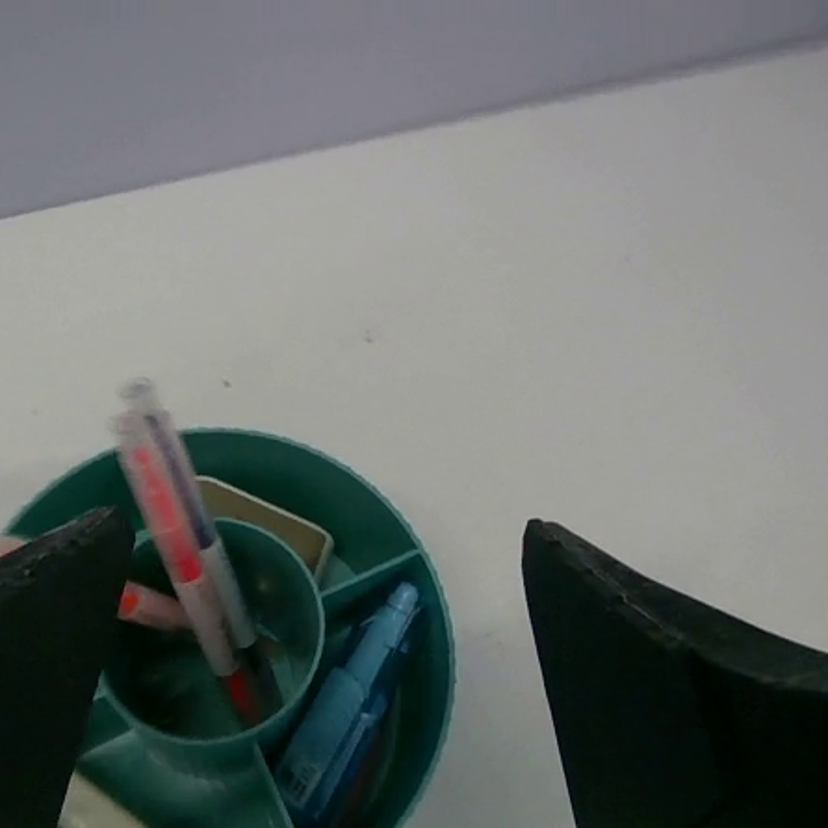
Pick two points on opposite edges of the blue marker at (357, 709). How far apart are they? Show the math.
Real size: about 2.2 cm
Opposite edges: (319, 691), (381, 720)
Size in the image = sqrt((381 - 319)^2 + (720 - 691)^2) = 68 px
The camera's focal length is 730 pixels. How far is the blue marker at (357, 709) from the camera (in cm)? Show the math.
Depth = focal length * real size / size in the image = 730 * 2.2 / 68 = 23.6 cm
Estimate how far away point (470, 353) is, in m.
0.402
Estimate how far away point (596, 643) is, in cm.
10.5
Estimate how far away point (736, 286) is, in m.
0.457
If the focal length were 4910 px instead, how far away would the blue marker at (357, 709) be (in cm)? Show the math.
Depth = focal length * real size / size in the image = 4910 * 2.2 / 68 = 158.9 cm
